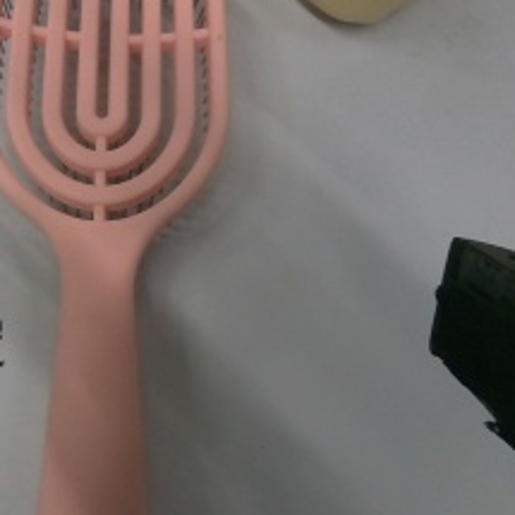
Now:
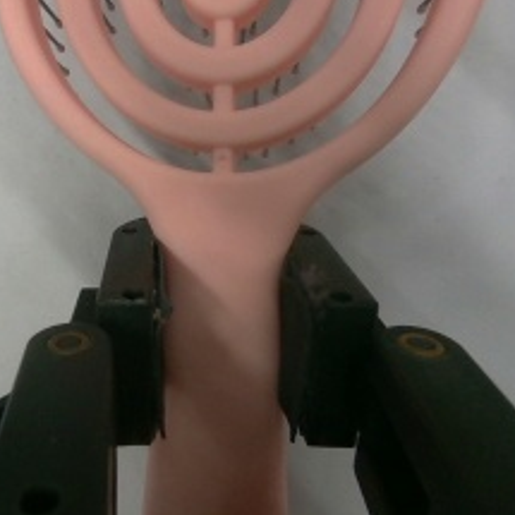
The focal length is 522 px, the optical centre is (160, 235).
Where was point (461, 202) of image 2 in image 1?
[276, 208]
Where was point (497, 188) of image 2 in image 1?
[301, 197]
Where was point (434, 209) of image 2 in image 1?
[258, 214]
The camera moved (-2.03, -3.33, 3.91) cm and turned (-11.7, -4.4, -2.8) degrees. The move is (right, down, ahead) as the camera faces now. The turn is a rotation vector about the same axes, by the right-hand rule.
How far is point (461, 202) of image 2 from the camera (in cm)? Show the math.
In image 1: (276, 208)
Lens distortion: small
Without the rotation = (276, 208) rotated by (11.7, 4.4, 2.8) degrees = (327, 104)
Shift in x = 327 - 461 = -134 px
Pixels from centre = 327 - 160 = 167 px
Depth = (focal length * move right - pixels from centre * move ahead) / shift = (522 * (-2.03) - 167 * 3.91) / (-134) = (-1059.66 - 652.97) / (-134) = -1712.63 / (-134) = 12.8 cm
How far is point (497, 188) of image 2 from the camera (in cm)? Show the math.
In image 1: (301, 197)
Lens distortion: small
Without the rotation = (301, 197) rotated by (11.7, 4.4, 2.8) degrees = (356, 93)
Shift in x = 356 - 497 = -141 px
Pixels from centre = 356 - 160 = 196 px
Depth = (focal length * move right - pixels from centre * move ahead) / shift = (522 * (-2.03) - 196 * 3.91) / (-141) = (-1059.66 - 766.36) / (-141) = -1826.02 / (-141) = 13.0 cm
